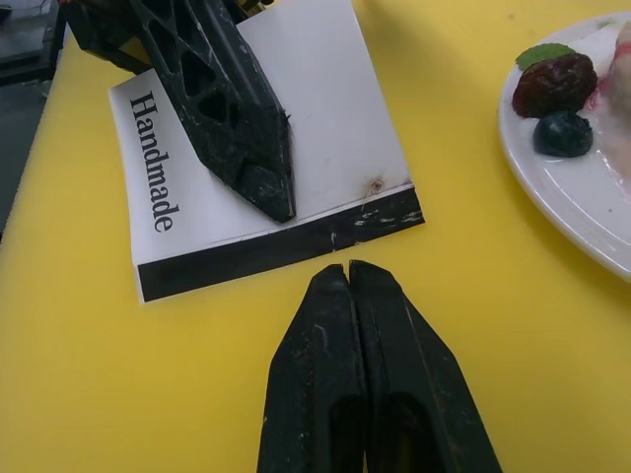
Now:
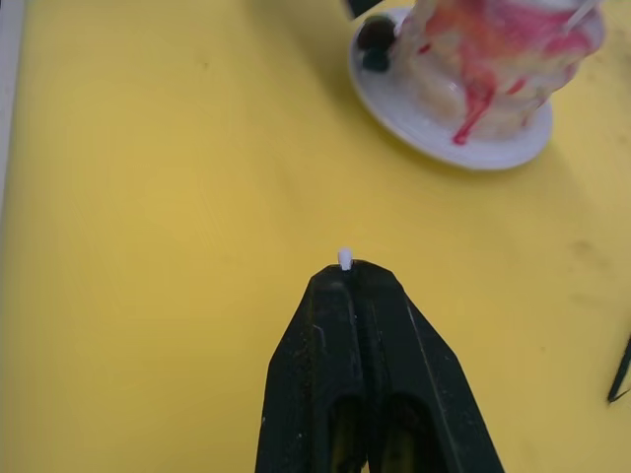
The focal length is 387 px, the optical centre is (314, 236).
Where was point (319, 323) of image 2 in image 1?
on the gripper
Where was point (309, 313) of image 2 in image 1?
on the gripper
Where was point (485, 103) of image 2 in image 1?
out of view
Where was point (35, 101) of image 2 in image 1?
[22, 307]
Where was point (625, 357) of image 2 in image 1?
out of view
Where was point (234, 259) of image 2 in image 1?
out of view
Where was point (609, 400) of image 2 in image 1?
out of view
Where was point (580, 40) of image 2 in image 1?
out of view
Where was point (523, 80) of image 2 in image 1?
out of view
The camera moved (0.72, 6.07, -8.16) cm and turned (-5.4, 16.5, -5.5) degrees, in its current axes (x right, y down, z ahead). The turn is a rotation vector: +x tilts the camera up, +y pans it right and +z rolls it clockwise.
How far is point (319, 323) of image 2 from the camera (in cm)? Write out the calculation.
Same point in image 1: it moves with the camera, so can't triangulate
Estimated depth ≈ 6.9 cm
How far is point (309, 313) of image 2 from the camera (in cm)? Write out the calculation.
Same point in image 1: it moves with the camera, so can't triangulate
Estimated depth ≈ 7.2 cm
